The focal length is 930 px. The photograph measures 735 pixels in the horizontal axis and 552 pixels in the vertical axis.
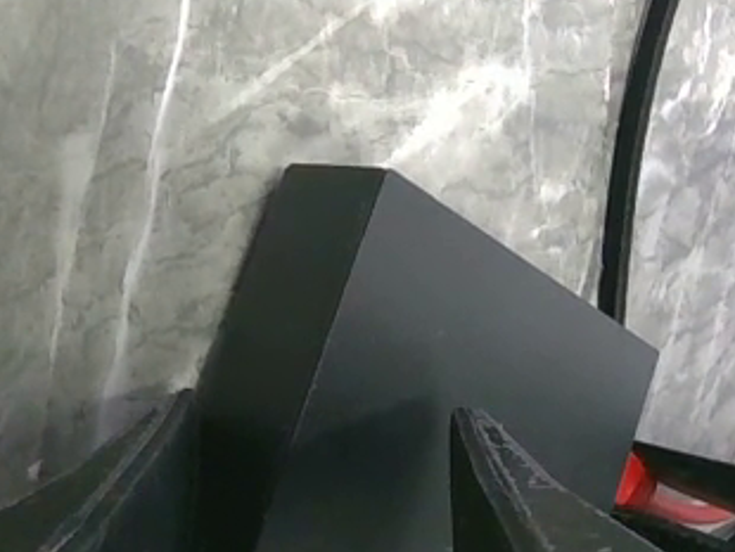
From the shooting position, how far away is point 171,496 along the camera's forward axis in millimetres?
125

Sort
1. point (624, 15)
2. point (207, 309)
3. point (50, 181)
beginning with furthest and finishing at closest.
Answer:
point (624, 15), point (207, 309), point (50, 181)

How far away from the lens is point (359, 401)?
0.15 metres

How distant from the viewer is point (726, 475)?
8.41 inches

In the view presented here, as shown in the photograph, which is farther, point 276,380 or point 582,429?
point 582,429

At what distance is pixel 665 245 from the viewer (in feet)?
0.88

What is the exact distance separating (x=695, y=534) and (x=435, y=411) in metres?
0.09

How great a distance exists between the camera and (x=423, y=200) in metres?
0.15

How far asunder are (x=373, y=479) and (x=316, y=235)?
0.04m

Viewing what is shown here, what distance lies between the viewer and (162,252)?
0.15 metres

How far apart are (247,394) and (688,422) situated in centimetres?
18.8

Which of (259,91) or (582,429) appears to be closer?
(259,91)

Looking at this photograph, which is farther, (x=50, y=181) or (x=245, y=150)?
(x=245, y=150)

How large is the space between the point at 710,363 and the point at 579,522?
0.723ft

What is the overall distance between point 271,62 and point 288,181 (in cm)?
2.1

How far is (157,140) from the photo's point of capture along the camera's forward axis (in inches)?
5.88

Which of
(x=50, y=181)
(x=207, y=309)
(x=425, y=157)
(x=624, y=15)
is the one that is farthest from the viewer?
(x=624, y=15)

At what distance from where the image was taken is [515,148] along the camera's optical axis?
0.21 meters

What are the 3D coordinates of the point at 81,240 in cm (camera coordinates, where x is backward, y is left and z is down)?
(-14.1, 4.3, -0.5)

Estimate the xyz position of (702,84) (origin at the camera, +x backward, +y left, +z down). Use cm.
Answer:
(-27.5, -9.9, -5.6)

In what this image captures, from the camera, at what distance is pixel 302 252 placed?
0.15 metres

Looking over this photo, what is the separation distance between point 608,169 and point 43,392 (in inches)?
6.25

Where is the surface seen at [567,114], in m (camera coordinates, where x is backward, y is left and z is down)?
(-0.228, -0.049, -0.039)
